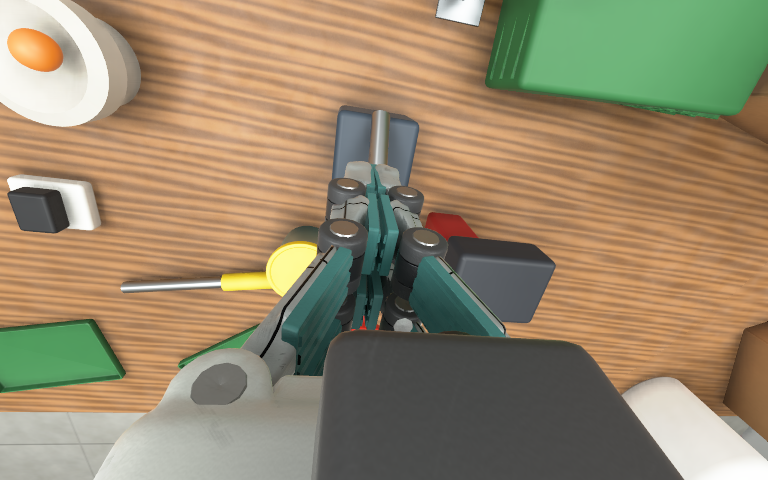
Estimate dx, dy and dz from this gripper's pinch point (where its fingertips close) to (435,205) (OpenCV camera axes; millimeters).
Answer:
(94, -50, 374)

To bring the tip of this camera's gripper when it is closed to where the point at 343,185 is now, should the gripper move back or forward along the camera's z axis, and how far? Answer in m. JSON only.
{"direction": "back", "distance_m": 0.030}

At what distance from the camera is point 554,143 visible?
49.7 centimetres

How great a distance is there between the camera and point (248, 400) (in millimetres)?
47

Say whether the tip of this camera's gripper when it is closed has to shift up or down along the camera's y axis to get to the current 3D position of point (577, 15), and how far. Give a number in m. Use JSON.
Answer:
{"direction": "up", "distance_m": 0.224}

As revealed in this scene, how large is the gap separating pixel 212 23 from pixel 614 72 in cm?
47.5

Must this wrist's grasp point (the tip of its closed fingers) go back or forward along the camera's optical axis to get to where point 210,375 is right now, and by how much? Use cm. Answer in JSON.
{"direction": "back", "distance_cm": 10.0}

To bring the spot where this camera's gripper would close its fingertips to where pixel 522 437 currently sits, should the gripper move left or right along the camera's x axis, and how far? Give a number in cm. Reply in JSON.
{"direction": "right", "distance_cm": 2.0}

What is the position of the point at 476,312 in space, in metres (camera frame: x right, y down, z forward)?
(0.022, 0.017, 0.075)

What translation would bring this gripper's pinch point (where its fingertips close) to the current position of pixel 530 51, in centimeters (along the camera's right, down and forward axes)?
(16.5, -19.4, 18.8)

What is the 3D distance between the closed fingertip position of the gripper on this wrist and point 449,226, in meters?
0.342

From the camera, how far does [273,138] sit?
0.451 metres

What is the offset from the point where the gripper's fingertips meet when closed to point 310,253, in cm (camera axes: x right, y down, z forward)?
(-9.6, 2.7, 29.6)

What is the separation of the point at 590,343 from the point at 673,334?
0.671 ft

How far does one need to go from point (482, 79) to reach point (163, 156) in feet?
1.521

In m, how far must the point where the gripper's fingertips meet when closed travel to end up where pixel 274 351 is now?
0.093

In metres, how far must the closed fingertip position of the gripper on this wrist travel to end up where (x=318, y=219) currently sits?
0.378

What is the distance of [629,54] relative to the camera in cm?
34.7

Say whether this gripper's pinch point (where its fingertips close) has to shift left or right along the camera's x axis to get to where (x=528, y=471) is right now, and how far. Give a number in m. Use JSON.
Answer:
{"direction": "right", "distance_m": 0.019}

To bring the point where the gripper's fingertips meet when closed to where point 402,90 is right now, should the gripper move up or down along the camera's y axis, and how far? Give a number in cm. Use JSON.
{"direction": "up", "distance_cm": 20.1}
